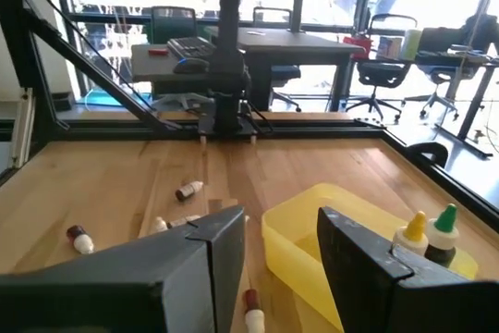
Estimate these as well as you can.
Q: Distance from the jaw tips to the yellow tray located at <289, 221> along the approach axis?
A: 22.4 cm
Q: Align with the yellow tray located at <289, 221>: left or right?
A: right
Q: What up/down adjustment of the end effector, in its own frame, centers it on the yellow tray located at <289, 221>?
A: 13.5 cm down
